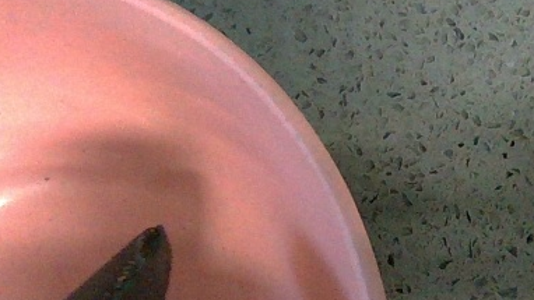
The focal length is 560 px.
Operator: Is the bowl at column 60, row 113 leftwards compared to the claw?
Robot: Yep
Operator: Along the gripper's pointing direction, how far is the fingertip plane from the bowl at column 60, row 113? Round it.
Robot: Still 0.03 m.
